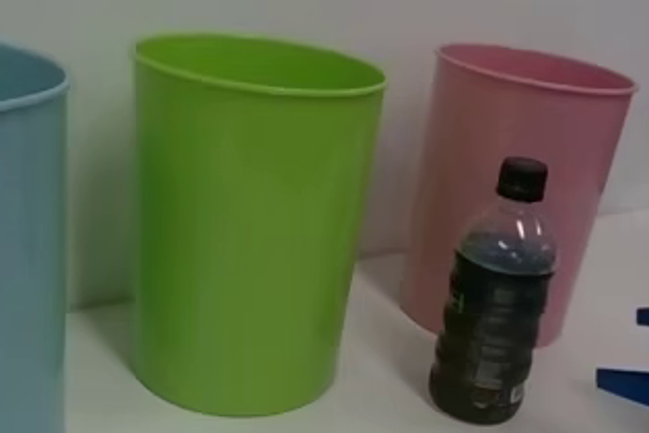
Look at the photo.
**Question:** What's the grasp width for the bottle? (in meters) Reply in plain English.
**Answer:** 0.061 m, roughly.

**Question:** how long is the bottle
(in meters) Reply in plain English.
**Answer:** Around 0.177 m long.

